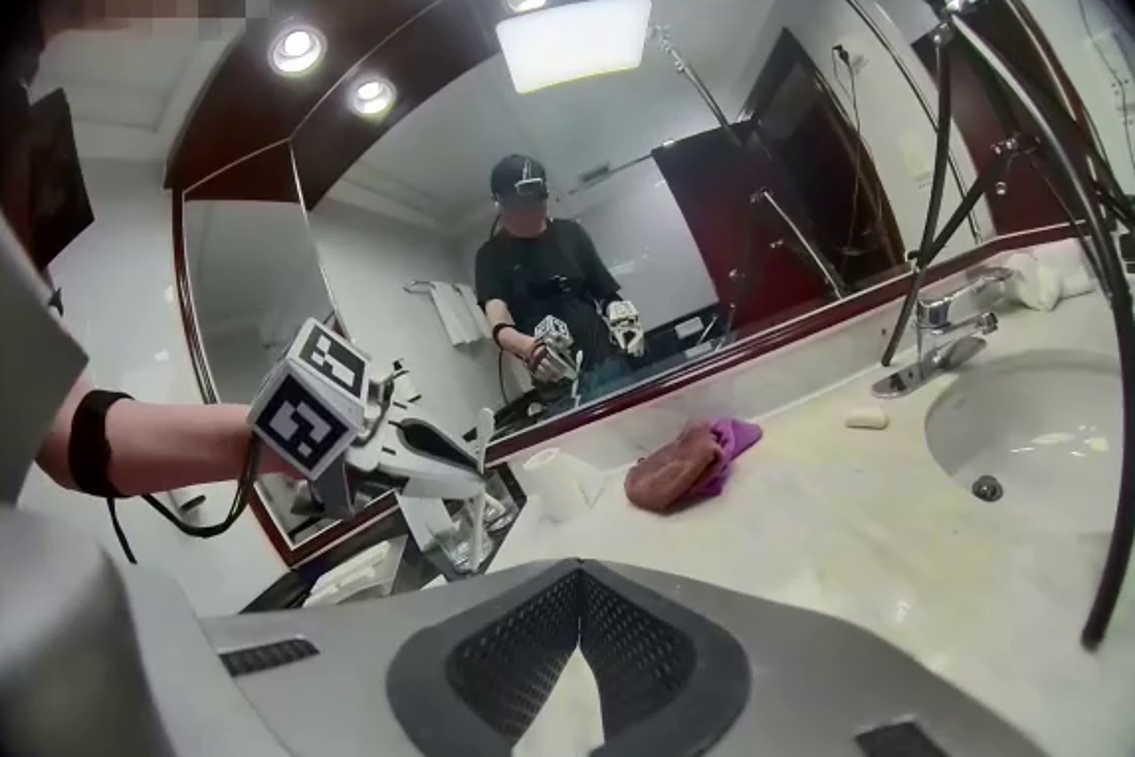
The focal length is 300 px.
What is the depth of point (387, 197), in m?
1.18
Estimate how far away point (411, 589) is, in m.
0.42
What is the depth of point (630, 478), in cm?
44.4
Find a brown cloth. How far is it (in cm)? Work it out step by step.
Location: (690, 458)
Opposite edges: (631, 502), (713, 438)
Span in the image = √((713 − 631)² + (502 − 438)²) = 104 px
Actual span ≈ 14.0 cm
Distance from the camera = focal length × actual span ÷ span in the image = 300 × 14.0 ÷ 104 = 40.4 cm
